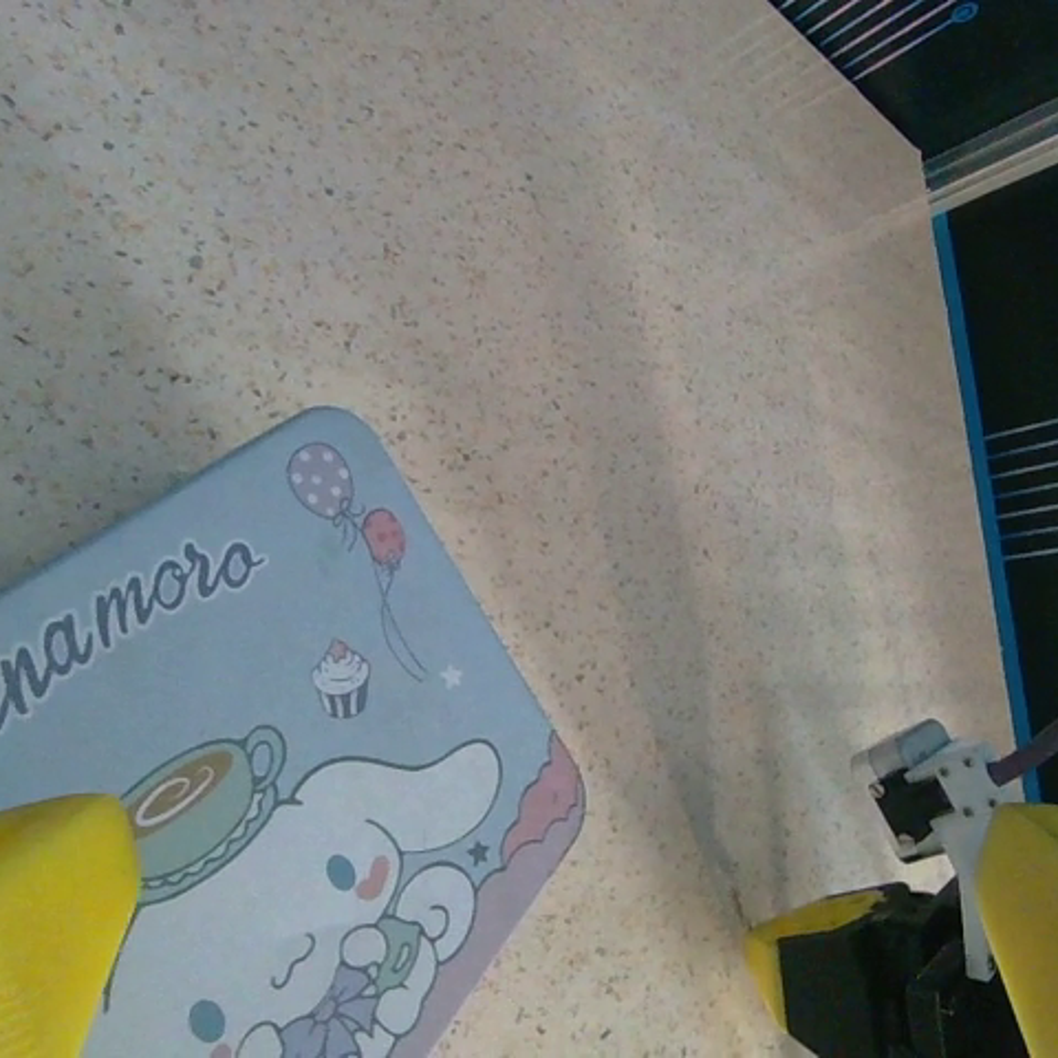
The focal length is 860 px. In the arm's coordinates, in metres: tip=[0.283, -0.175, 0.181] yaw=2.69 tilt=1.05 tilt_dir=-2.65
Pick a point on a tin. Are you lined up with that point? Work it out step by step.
Tin: pixel (170, 730)
Spot straight below the gripper: (187, 821)
Error right in the image ≈ -0.005 m
Error up in the image ≈ 0.015 m
Image right, in the arm's axes = (cos(yaw), sin(yaw)) = (cos(2.69), sin(2.69)) = (-0.900, 0.436)
Image up, in the arm's axes = (-sin(yaw), cos(yaw)) = (-0.436, -0.900)
Move = error right · image right + error up · image up = -0.005 · (-0.900, 0.436) + 0.015 · (-0.436, -0.900) = (-0.002, -0.016) m
New position = tip + move = (0.283, -0.175) + (-0.002, -0.016) = (0.281, -0.191) m
Distance to move = √((-0.002)² + (-0.016)²) = 0.016 m
Lined up (within 0.02 m)? 0.016 < 0.02, so yes
